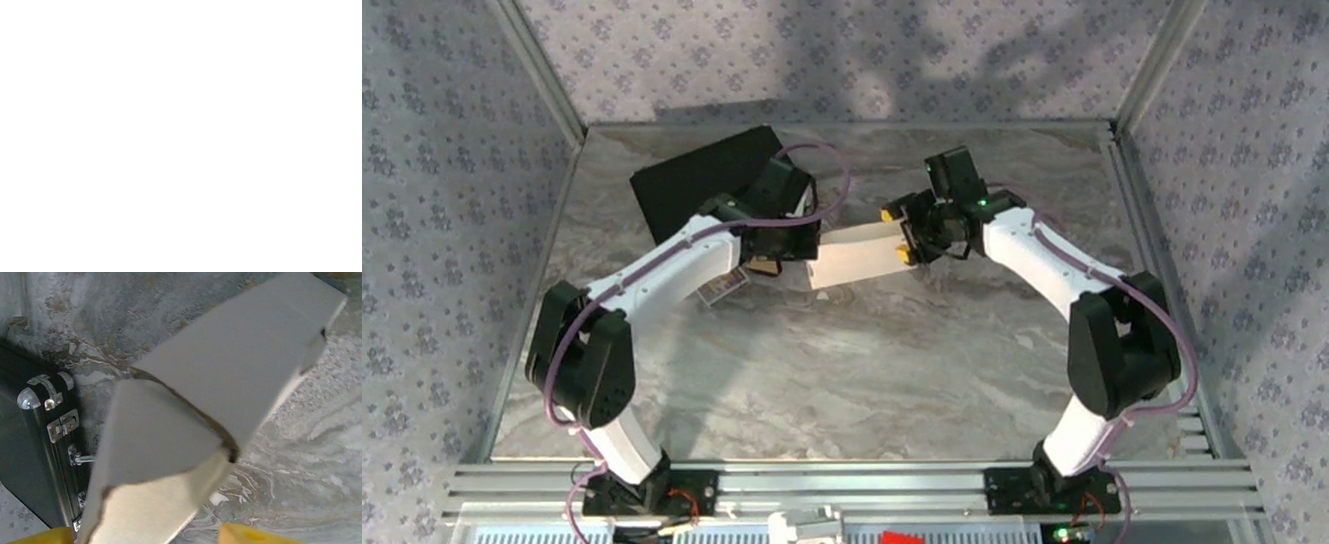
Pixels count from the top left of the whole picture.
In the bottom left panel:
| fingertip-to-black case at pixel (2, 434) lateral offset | Left 18.4 cm. |
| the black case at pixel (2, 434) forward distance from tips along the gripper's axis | 25.4 cm. |
